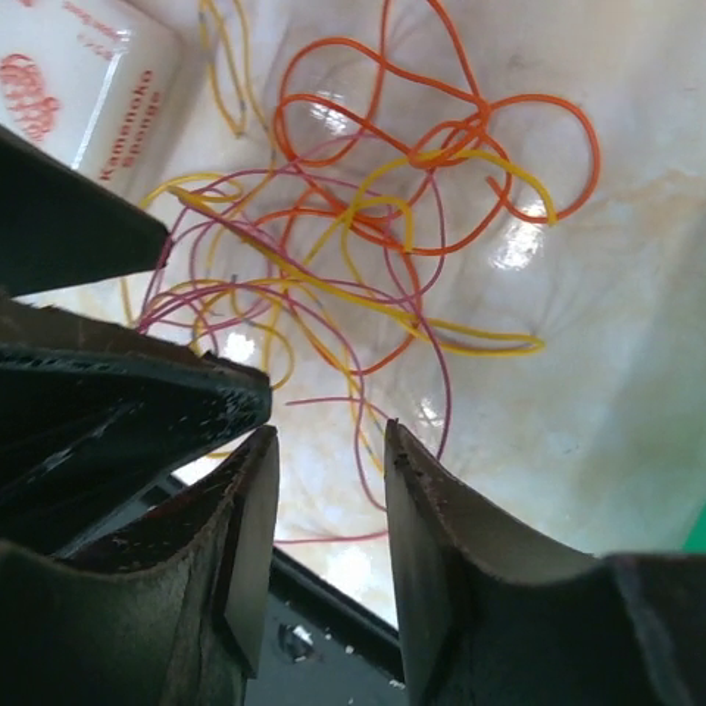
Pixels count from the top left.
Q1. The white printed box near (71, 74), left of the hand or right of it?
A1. Left

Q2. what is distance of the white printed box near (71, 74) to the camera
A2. ~19.6cm

